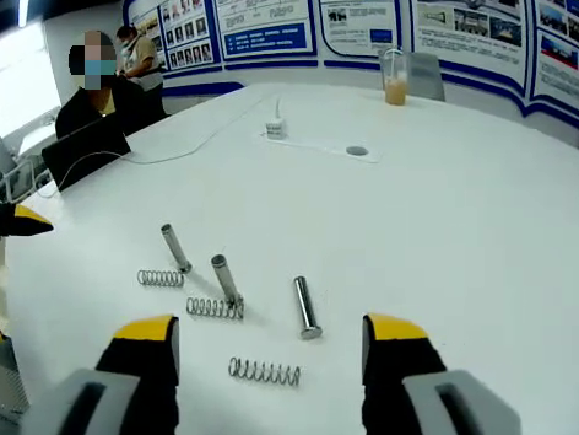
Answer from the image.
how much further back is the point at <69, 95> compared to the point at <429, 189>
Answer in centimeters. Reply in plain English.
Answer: The range offset of the point at <69, 95> beyond the point at <429, 189> is 239.2 centimetres.
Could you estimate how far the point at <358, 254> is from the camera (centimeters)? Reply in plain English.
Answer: From where the picture was taken, the point at <358, 254> is about 25.9 centimetres away.
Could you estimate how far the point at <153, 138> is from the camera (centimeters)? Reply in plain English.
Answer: The distance between the camera and the point at <153, 138> comes out to 62.3 centimetres.
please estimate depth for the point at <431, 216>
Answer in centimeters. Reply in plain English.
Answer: Looking through the camera, the point at <431, 216> is about 29.2 centimetres away.
